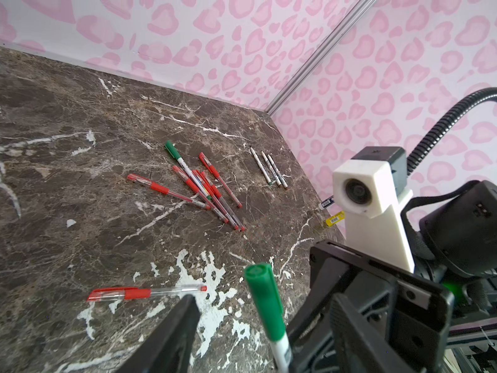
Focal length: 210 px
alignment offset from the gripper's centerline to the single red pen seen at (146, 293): 0.15 m left, then 0.15 m down
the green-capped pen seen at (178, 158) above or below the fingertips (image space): above
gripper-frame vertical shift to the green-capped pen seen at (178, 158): 0.06 m down
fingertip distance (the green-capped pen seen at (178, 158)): 0.39 m
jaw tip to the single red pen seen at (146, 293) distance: 0.25 m
